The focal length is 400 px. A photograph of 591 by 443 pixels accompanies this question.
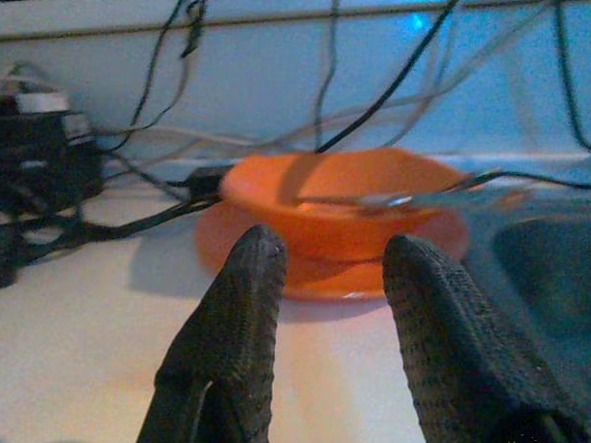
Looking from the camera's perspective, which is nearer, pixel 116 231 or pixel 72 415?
pixel 72 415

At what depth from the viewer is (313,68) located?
442 mm

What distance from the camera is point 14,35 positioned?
486 mm

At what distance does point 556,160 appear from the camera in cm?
45.0

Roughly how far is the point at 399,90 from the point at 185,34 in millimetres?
252

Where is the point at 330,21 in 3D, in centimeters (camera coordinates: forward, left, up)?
(41.5, -3.8, 21.3)

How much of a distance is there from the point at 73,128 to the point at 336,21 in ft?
1.053

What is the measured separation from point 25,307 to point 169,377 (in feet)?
0.851

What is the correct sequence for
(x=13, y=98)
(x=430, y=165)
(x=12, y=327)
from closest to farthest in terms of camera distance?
(x=12, y=327) < (x=430, y=165) < (x=13, y=98)

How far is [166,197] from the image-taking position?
44.9 centimetres

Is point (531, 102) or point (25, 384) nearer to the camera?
point (25, 384)

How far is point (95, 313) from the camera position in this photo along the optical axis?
25.3 cm

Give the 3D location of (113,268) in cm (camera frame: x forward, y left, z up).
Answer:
(30.4, 13.9, -3.6)

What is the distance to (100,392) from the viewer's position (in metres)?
0.190

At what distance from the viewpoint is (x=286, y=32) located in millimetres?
428

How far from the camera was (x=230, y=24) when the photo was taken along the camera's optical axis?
17.11 inches

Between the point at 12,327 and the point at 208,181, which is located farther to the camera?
the point at 208,181

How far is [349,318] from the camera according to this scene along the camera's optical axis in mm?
227

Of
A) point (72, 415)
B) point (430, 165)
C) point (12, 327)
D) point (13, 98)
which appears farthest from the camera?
point (13, 98)

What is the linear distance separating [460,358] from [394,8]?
419 mm

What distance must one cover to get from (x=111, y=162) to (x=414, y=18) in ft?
1.311

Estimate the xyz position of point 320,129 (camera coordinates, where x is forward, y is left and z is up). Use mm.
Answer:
(468, -30, 109)

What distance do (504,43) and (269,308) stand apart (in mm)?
445
